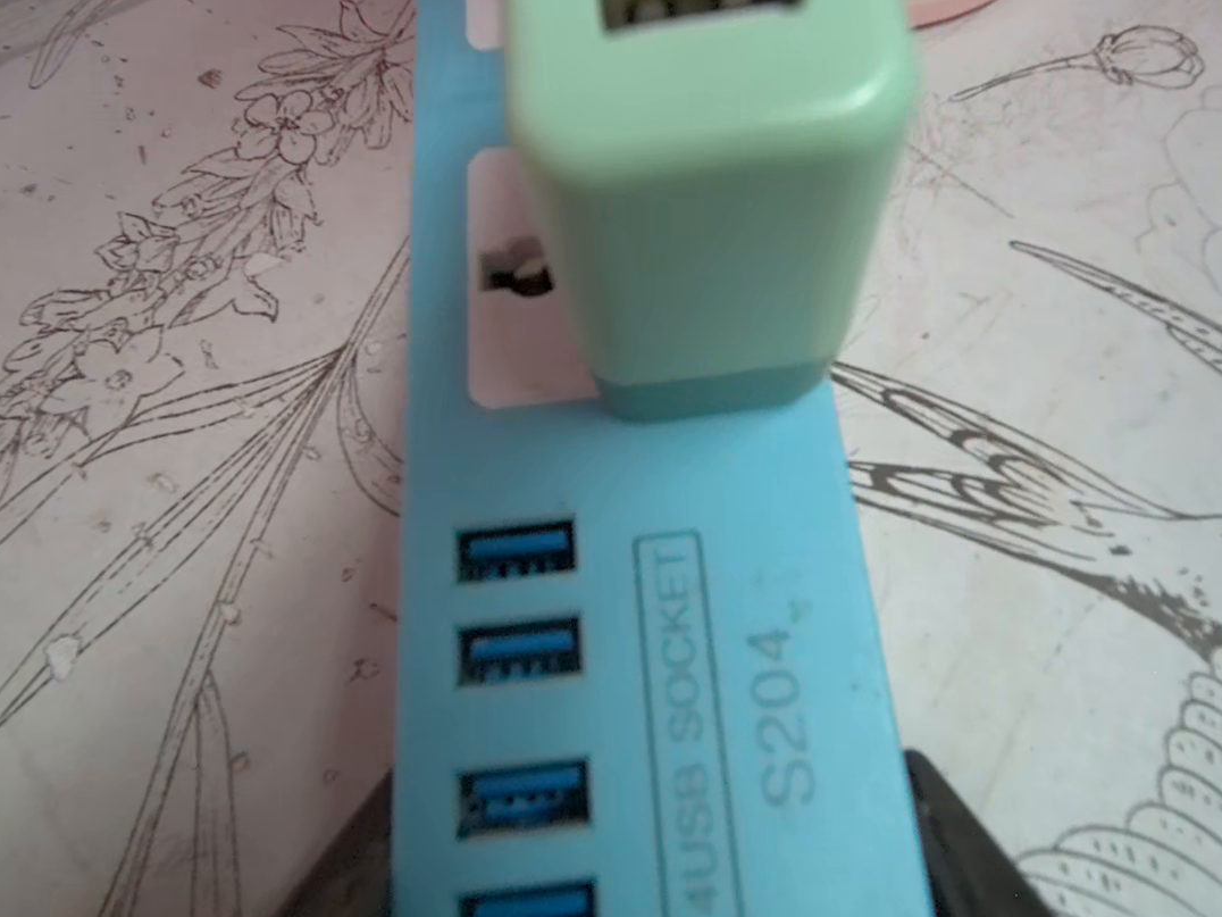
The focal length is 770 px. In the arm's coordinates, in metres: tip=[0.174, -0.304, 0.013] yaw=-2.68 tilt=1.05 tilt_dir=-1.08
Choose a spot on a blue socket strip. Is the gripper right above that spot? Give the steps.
Blue socket strip: pixel (638, 635)
Where the gripper would land: (670, 789)
Offset right in the image ≈ -0.001 m
Offset up in the image ≈ 0.008 m
Image right, in the arm's axes = (cos(yaw), sin(yaw)) = (cos(-2.68), sin(-2.68)) = (-0.895, -0.445)
Image up, in the arm's axes = (-sin(yaw), cos(yaw)) = (0.445, -0.895)
Move = offset right · image right + offset up · image up = -0.001 · (-0.895, -0.445) + 0.008 · (0.445, -0.895) = (0.004, -0.007) m
New position = tip + move = (0.174, -0.304) + (0.004, -0.007) = (0.178, -0.311) m
Distance to move = √(0.004² + (-0.007)²) = 0.008 m
Lined up (within 0.02 m)? 0.008 < 0.02, so yes
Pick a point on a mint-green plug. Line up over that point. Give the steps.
Mint-green plug: pixel (699, 80)
Where the gripper would land: (670, 789)
Offset right in the image ≈ 0.005 m
Offset up in the image ≈ 0.029 m
Image right, in the arm's axes = (cos(yaw), sin(yaw)) = (cos(-2.68), sin(-2.68)) = (-0.895, -0.445)
Image up, in the arm's axes = (-sin(yaw), cos(yaw)) = (0.445, -0.895)
Move = offset right · image right + offset up · image up = 0.005 · (-0.895, -0.445) + 0.029 · (0.445, -0.895) = (0.008, -0.028) m
New position = tip + move = (0.174, -0.304) + (0.008, -0.028) = (0.182, -0.332) m
Distance to move = √(0.008² + (-0.028)²) = 0.029 m
Lined up already (within 0.02 m)? 0.029 ≥ 0.02, so no
